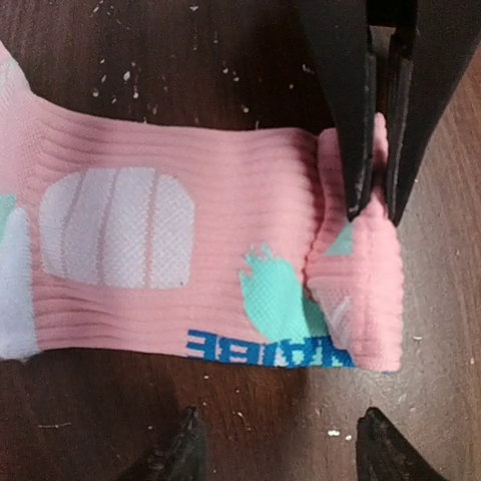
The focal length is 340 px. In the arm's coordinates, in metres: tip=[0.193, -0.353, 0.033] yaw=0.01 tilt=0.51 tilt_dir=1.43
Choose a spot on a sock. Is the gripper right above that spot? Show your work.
Sock: at (113, 234)
Going straight down, the gripper lands at: (279, 396)
Gap right in the picture ≈ -0.057 m
Gap up in the picture ≈ 0.059 m
Picture right, in the arm's axes = (cos(yaw), sin(yaw)) = (cos(0.01), sin(0.01)) = (1.000, 0.010)
Picture up, in the arm's axes = (-sin(yaw), cos(yaw)) = (-0.010, 1.000)
Move = gap right · picture right + gap up · picture up = -0.057 · (1.000, 0.010) + 0.059 · (-0.010, 1.000) = (-0.058, 0.058) m
New position = tip + move = (0.193, -0.353) + (-0.058, 0.058) = (0.135, -0.295) m
Length of the move = √((-0.058)² + 0.058²) = 0.082 m
Lined up (within 0.02 m)? 0.082 ≥ 0.02, so no
